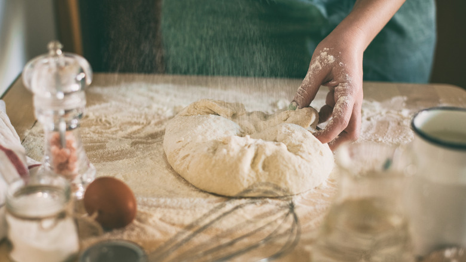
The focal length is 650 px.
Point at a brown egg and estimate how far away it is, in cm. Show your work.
Pixel: (110, 202)
Opposite edges: (89, 183), (131, 221)
Apparent size = √((131 - 89)² + (221 - 183)²) = 57 px
Physical size ≈ 5.2 cm
Depth = focal length × physical size / apparent size = 650 × 5.2 / 57 = 59.3 cm
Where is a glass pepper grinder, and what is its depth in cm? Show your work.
Pixel: (61, 112)
Opposite edges: (52, 41), (74, 197)
Apparent size = √((74 - 52)² + (197 - 41)²) = 158 px
Physical size ≈ 15.1 cm
Depth = focal length × physical size / apparent size = 650 × 15.1 / 158 = 62.1 cm
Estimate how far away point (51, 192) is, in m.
0.586
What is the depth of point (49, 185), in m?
0.585
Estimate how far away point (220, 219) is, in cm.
64.6
